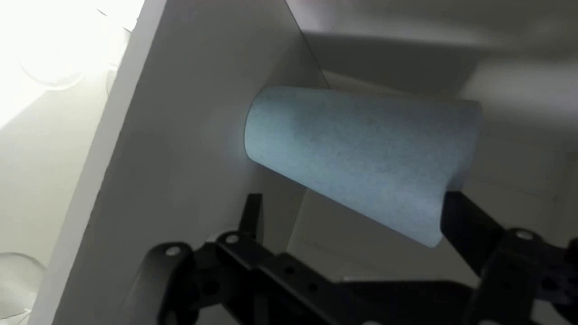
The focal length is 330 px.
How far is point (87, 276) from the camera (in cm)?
13.1
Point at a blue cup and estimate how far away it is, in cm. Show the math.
Location: (361, 158)
Endpoints: (255, 98), (462, 178)
Size in the image = √((462 − 255)² + (178 − 98)²) = 222 px
Physical size ≈ 13.2 cm
Depth = focal length × physical size ÷ size in the image = 330 × 13.2 ÷ 222 = 19.6 cm
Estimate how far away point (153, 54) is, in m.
0.13
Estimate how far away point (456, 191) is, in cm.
15.0
